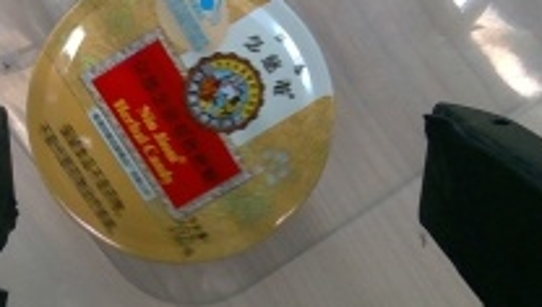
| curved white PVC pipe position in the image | Not found |
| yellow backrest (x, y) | Not in frame |
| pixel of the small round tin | (181, 107) |
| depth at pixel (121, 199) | 12 centimeters |
